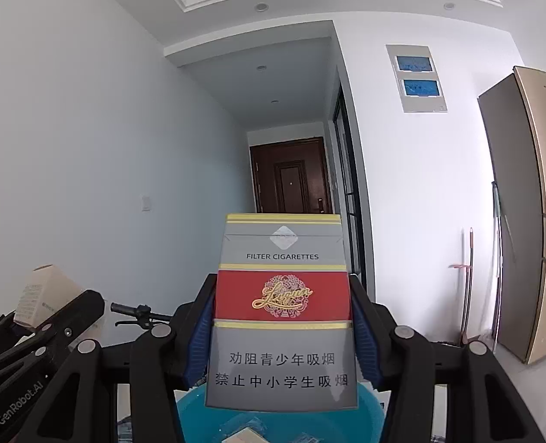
pixel (163, 307) farther than the cigarette pack located at (283, 312) by - 1.37 meters
greater camera distance (pixel (142, 173), pixel (323, 149)) - Pixel (323, 149)
nearer item, pixel (462, 304) vs pixel (249, 123) - Pixel (462, 304)
